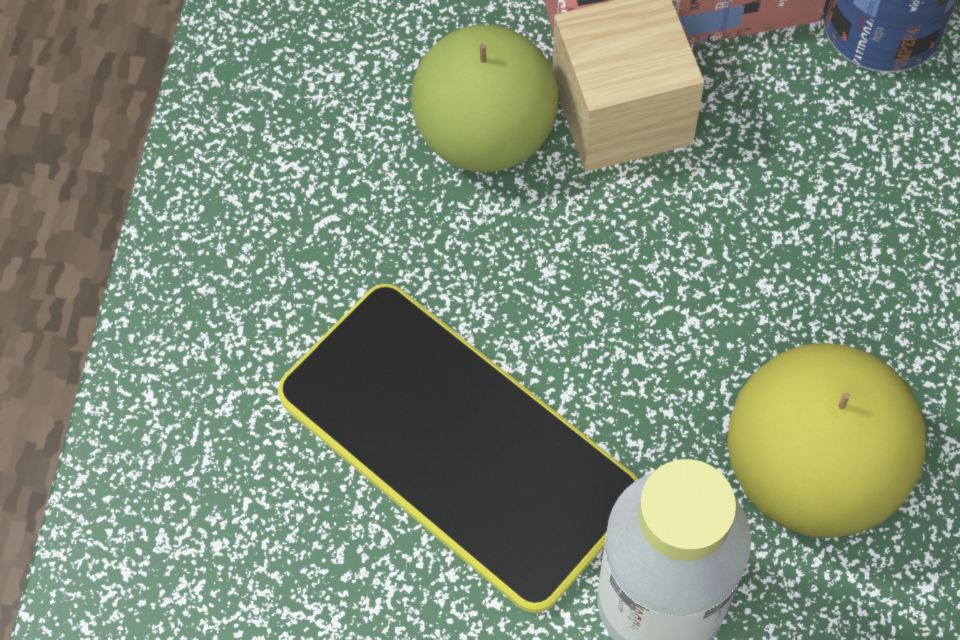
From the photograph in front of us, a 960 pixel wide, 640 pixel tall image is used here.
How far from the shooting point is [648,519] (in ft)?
1.715

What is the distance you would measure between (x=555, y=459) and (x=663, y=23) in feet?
0.610

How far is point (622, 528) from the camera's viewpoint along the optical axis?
1.798 ft

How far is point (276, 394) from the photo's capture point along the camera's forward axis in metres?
0.666

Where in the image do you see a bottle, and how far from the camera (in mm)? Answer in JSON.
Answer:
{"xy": [673, 555], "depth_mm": 527}

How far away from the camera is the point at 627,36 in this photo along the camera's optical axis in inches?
26.67

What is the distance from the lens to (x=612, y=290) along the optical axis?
68.3 cm

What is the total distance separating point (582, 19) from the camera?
0.681 m

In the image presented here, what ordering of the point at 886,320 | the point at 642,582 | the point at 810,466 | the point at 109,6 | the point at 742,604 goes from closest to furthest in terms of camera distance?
the point at 642,582
the point at 810,466
the point at 742,604
the point at 886,320
the point at 109,6

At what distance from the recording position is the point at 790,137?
0.712 metres

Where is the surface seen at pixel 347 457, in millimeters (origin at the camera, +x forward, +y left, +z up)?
(647, 52, -54)

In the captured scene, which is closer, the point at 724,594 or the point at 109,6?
the point at 724,594

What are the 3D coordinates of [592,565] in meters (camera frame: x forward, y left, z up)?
(0.633, -0.043, -0.094)

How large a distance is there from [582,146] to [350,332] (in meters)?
0.127

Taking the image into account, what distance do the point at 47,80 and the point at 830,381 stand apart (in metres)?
1.200

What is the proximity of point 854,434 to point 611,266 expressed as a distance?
0.144 meters

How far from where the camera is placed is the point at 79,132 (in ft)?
5.249

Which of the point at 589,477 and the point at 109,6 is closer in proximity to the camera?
the point at 589,477
